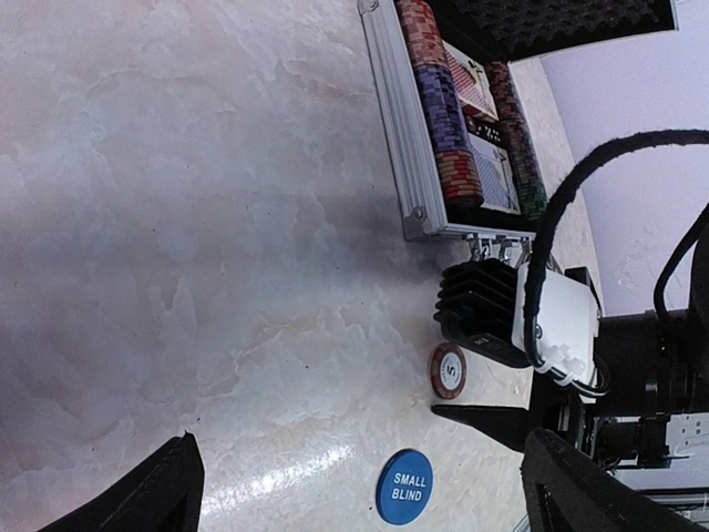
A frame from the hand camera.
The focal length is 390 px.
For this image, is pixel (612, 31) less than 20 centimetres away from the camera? no
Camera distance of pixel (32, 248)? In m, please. 0.111
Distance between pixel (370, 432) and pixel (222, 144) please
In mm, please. 170
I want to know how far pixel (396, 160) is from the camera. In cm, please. 25.5
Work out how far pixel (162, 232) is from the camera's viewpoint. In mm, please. 149
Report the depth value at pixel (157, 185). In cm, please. 15.0
